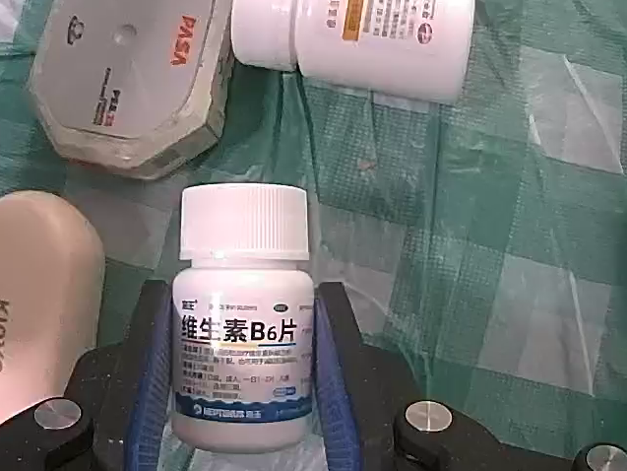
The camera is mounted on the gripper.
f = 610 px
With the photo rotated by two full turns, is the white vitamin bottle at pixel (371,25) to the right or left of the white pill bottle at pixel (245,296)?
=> right
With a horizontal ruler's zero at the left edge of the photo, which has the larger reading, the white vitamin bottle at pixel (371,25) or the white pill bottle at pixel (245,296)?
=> the white vitamin bottle
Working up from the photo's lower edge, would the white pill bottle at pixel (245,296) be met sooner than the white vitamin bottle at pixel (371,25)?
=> yes
